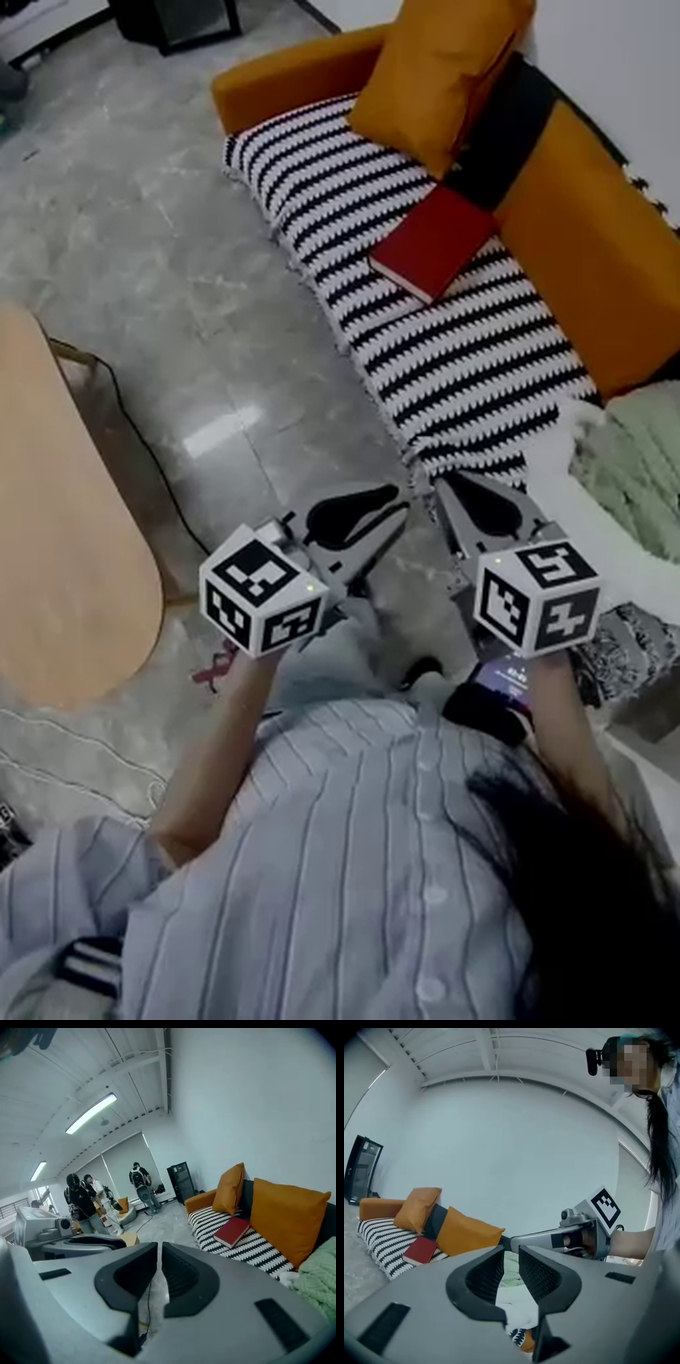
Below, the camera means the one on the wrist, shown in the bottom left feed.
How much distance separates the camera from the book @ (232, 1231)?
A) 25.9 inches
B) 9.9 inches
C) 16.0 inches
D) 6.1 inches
A
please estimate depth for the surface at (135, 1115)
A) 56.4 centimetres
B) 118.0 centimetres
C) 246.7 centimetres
C
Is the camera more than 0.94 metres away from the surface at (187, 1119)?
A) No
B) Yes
B
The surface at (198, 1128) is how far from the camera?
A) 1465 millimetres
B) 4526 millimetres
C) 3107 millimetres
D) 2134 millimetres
A
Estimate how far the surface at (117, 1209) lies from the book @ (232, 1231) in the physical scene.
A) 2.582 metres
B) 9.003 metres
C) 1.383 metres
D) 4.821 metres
A
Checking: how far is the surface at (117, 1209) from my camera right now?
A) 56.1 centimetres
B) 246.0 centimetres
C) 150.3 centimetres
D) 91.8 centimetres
B
